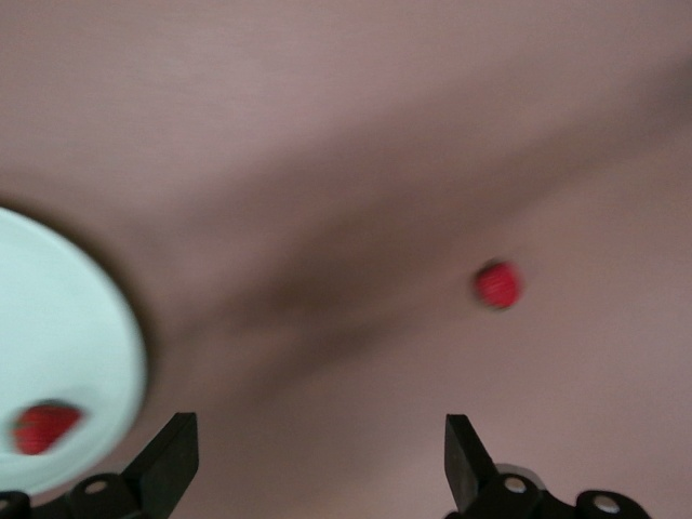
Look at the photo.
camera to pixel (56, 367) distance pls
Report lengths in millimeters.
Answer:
It's about 270 mm away.
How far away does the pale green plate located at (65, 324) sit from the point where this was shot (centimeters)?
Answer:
About 26 cm.
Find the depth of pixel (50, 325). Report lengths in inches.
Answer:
10 in or so.
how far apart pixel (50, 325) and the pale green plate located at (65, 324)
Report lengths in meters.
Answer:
It comes to 0.01 m.
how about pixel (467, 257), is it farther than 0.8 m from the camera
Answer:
no
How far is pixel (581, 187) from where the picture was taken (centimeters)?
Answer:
31 cm.
